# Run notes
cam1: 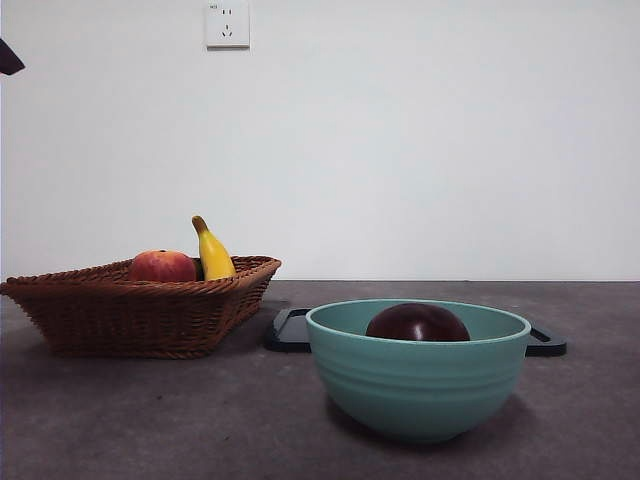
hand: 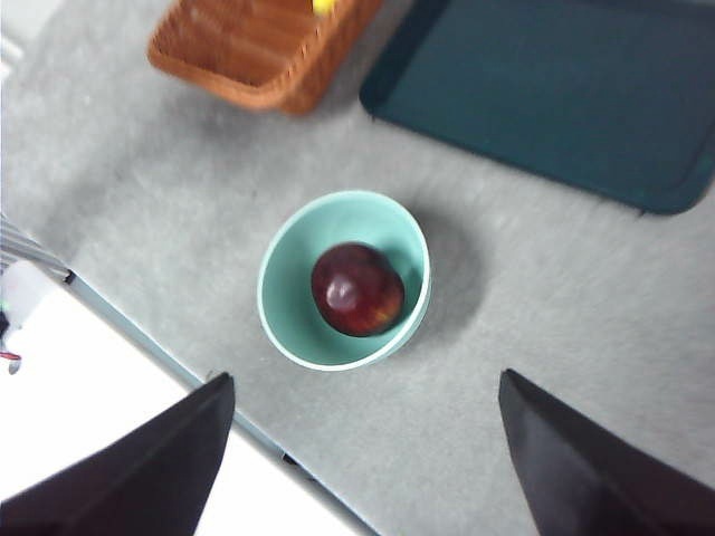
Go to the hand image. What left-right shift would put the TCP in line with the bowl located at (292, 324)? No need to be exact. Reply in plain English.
Just about 2 in left.

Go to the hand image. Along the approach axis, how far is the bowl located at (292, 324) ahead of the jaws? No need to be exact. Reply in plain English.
8 in from the fingertips.

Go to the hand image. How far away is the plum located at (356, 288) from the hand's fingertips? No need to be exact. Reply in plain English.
About 7 in from the plum located at (356, 288).

